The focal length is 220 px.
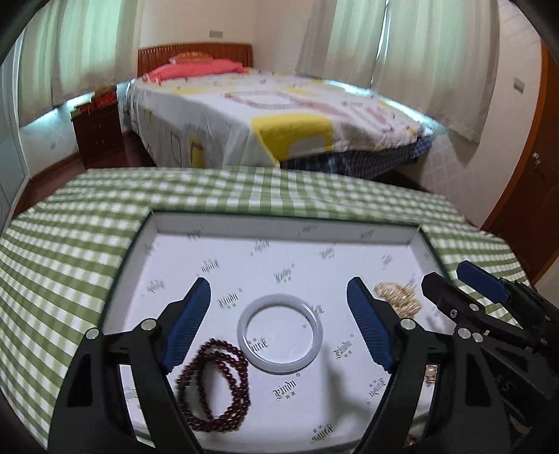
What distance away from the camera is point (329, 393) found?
126 millimetres

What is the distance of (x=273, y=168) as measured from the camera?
38.3cm

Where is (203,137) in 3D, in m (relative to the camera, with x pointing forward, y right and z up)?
(0.465, -0.184, 0.214)

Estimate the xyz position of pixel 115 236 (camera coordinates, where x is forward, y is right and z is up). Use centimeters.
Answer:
(21.1, -20.5, -1.3)

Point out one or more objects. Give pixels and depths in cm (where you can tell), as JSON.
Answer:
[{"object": "bed", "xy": [265, 115], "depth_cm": 39.5}, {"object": "dark wooden nightstand", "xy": [97, 132]}, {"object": "dark red bead string", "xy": [218, 380]}, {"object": "white bangle", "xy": [279, 333]}, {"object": "shallow white box", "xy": [279, 227], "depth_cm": 23.0}]

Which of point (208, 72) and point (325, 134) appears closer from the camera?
point (325, 134)

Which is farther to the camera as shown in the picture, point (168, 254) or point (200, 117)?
point (200, 117)

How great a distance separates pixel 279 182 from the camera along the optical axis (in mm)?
355

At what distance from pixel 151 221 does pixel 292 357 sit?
0.638ft

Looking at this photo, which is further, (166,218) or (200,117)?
(200,117)

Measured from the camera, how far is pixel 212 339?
0.14m

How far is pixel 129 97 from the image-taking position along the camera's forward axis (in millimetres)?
1247

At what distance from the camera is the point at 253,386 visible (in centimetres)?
12.7

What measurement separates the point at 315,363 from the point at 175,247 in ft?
0.59

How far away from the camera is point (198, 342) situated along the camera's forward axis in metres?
0.15

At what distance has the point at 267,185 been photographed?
34.3 cm

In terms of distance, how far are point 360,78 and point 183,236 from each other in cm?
170.5

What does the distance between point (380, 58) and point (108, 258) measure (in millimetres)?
1860
